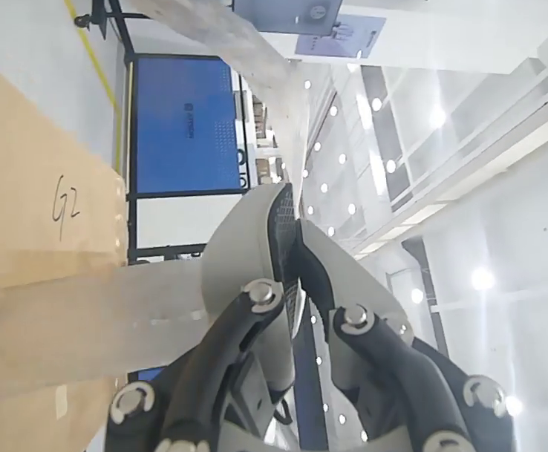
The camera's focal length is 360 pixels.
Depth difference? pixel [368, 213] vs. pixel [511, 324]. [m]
1.69 meters
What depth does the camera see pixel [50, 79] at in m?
2.03 meters
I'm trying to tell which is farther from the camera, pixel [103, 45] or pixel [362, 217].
pixel [362, 217]
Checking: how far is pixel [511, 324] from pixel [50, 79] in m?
5.40 meters
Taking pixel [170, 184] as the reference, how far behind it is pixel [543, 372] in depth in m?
0.71 meters
